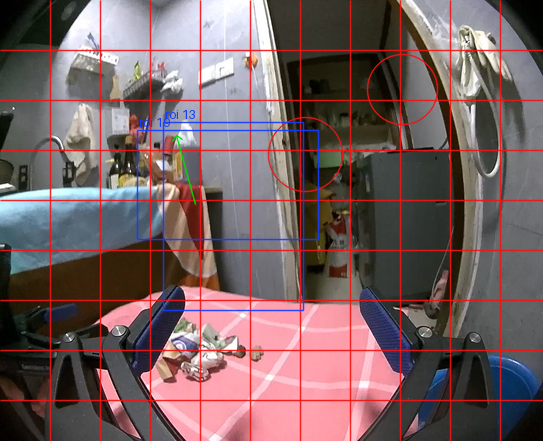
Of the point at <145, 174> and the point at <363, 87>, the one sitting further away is the point at <363, 87>.
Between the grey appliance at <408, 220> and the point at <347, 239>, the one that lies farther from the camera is the point at <347, 239>.
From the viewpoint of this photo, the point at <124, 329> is 62mm away.
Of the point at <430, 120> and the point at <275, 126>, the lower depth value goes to the point at <275, 126>.
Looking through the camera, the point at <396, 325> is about 68mm away.
